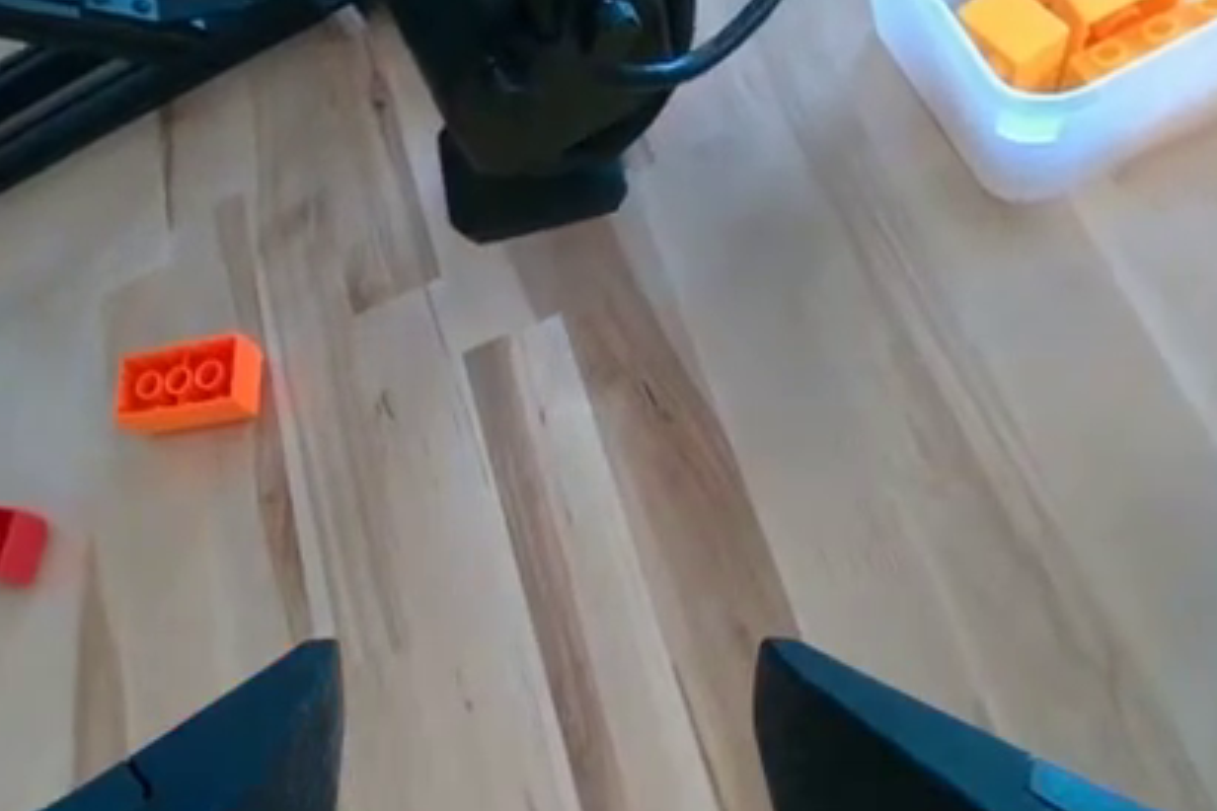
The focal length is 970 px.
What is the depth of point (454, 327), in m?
0.41
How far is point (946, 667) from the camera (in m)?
0.30
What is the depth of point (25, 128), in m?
0.53
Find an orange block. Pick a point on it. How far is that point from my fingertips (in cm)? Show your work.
Where the fingertips would meet: pixel (563, 678), depth ≈ 10.9 cm
Orange block: pixel (185, 383), depth ≈ 43.1 cm
Ahead = object depth − fingertip depth = 43.1 − 10.9 = 32.2 cm
Right of the fingertips ≈ -13.8 cm
Down from the fingertips ≈ -7.7 cm
Total distance = √(ahead² + right² + down²) = √(32.2² + (-13.8)² + (-7.7)²) = 35.9 cm
